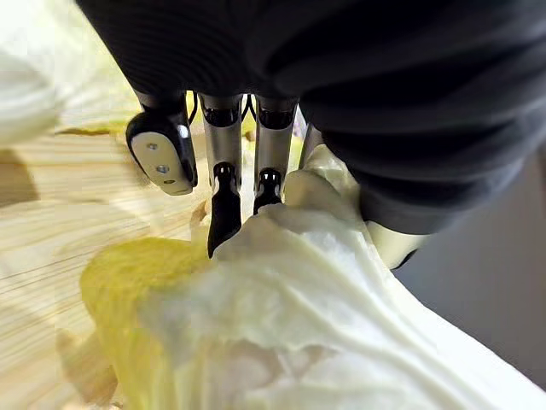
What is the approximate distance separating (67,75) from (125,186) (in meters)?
0.074

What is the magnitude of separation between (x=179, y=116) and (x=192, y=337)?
6.8 cm

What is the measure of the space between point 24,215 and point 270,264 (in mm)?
121

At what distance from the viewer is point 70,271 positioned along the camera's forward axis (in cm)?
12.4

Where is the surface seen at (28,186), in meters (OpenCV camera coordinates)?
(-0.116, -0.013, 0.117)

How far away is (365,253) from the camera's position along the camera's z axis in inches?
2.81

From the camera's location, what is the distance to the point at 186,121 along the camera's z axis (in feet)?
0.334

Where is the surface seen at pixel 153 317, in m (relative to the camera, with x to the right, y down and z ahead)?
(-0.036, 0.029, 0.072)

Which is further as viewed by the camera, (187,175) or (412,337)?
(187,175)

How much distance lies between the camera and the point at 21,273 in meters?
0.111

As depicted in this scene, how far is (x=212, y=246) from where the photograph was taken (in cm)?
10.0

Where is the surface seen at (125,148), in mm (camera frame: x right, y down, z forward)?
(-96, -41, 159)

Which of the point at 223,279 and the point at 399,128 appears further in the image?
the point at 223,279

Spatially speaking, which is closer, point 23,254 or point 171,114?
point 171,114

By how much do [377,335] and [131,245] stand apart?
5.49 inches

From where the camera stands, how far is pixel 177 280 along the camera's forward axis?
7.8 centimetres

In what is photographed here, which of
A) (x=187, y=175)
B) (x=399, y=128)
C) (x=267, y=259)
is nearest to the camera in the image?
(x=399, y=128)

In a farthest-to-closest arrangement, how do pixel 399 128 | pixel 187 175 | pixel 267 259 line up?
1. pixel 187 175
2. pixel 267 259
3. pixel 399 128

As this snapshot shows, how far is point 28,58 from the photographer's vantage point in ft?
0.441

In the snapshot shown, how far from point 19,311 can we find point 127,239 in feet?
0.175

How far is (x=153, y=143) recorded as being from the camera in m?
0.084

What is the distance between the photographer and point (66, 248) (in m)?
0.125
